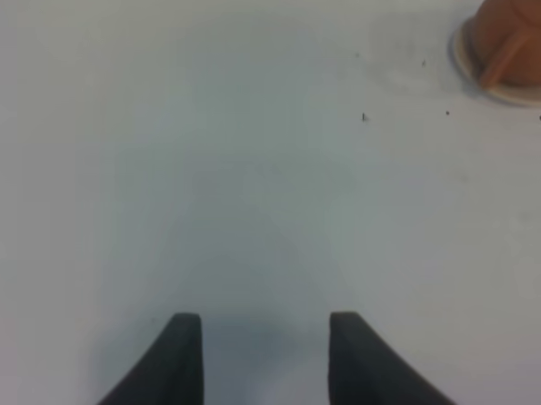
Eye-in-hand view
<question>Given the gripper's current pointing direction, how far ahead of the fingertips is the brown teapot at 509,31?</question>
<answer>33.4 cm</answer>
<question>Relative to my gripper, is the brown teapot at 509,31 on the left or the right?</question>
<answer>right</answer>
